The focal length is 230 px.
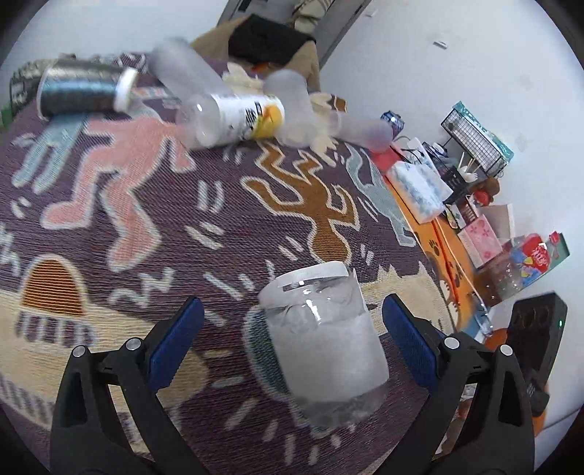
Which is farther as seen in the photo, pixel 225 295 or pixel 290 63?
pixel 290 63

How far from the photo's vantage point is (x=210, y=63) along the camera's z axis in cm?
33.2

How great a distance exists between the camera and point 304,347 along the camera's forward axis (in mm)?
116

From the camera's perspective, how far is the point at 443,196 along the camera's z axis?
392 millimetres

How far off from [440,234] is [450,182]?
250 millimetres

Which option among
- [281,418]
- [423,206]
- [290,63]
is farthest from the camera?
[290,63]

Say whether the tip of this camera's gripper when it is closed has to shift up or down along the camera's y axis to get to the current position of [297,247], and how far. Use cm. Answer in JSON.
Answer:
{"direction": "up", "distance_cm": 2.2}

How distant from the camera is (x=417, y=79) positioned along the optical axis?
812 mm

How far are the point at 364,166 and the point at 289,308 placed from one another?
1.235 ft

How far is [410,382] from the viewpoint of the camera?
0.616 feet

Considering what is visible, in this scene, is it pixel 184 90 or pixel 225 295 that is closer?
pixel 225 295

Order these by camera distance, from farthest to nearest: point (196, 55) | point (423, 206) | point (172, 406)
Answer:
1. point (423, 206)
2. point (196, 55)
3. point (172, 406)

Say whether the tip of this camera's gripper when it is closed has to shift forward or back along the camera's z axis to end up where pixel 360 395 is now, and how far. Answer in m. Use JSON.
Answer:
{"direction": "back", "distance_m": 0.029}

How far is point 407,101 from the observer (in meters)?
0.887

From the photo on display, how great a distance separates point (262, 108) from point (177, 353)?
0.257 metres

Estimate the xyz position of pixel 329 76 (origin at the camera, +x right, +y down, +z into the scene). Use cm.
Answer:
(28.6, -119.1, 137.7)

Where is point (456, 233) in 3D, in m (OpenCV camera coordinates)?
(0.512, -0.003, 0.564)

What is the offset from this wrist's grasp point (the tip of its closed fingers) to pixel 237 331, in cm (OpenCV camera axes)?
(-3.9, 3.6, 1.8)

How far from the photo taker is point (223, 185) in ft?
0.720

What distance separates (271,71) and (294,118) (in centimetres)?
65.8

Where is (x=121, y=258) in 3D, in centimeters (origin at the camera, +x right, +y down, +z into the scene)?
(-12.6, 1.8, 13.0)

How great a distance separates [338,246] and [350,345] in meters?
0.147

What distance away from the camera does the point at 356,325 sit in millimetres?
118

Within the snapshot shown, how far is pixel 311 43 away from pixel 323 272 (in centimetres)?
95.3

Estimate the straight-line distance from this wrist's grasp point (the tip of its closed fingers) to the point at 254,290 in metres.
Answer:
0.053

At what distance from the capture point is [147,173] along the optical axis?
0.180 metres

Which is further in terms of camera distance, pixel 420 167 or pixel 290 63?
pixel 290 63
